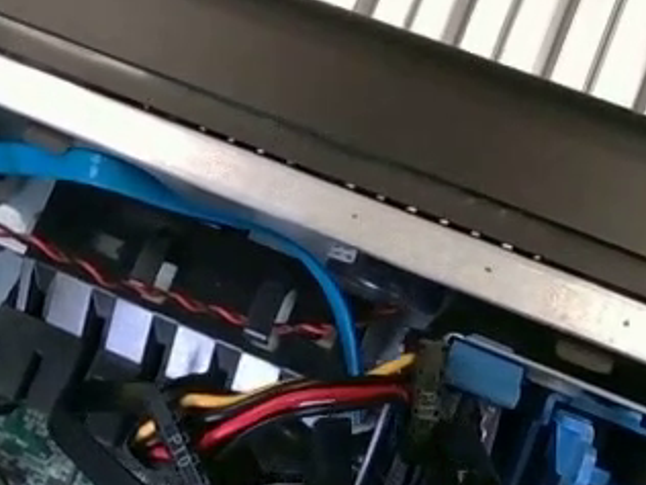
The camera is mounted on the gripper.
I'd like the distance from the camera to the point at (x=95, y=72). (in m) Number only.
0.169

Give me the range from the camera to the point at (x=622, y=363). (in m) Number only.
0.158

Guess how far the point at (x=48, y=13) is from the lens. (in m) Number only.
0.171

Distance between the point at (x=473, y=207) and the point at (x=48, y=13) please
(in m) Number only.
0.098

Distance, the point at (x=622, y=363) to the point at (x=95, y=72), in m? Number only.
0.123

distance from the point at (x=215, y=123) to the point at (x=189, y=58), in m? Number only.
0.015

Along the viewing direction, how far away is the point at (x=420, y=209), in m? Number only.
0.157

